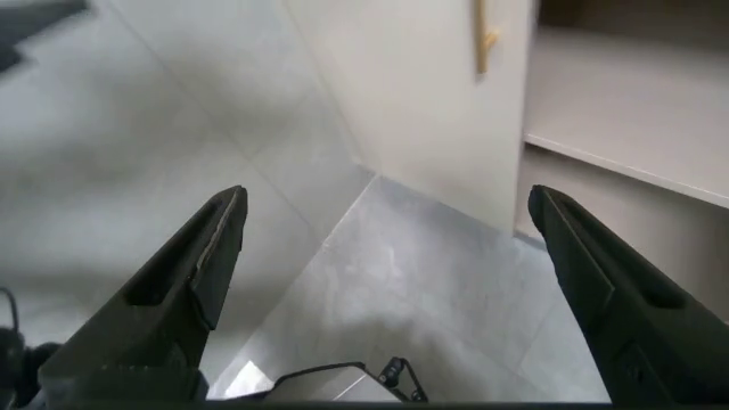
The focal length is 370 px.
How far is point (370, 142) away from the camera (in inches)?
30.07

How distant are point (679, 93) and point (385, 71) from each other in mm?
418

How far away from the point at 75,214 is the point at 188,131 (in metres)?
0.197

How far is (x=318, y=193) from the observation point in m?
0.878

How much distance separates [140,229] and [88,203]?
0.095 metres

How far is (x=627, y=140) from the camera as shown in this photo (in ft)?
1.670

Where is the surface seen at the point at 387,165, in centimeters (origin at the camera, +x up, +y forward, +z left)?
(8.5, 80.0, -5.0)

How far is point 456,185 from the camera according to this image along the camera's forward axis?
2.184 ft

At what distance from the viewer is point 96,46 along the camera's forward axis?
1.476 feet

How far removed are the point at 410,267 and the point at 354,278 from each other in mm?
158

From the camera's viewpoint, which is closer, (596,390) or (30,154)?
(30,154)

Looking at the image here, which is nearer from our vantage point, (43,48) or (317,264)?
(43,48)

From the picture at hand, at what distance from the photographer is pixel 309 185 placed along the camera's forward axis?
84.0 cm

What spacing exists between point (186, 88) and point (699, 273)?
0.896m

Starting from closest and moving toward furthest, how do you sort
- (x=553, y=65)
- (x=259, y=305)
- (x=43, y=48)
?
(x=43, y=48)
(x=553, y=65)
(x=259, y=305)

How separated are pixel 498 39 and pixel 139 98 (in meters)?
0.470

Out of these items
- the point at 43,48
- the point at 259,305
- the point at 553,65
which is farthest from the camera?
the point at 259,305

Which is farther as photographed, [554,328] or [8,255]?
[554,328]

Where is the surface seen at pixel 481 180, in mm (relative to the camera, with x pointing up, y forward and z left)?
(40, 597, -188)

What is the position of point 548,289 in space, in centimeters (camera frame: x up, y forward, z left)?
(-18.2, 79.7, -39.6)

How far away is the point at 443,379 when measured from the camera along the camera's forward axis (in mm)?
808

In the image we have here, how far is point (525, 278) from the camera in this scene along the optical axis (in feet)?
2.699

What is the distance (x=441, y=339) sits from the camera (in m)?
0.843
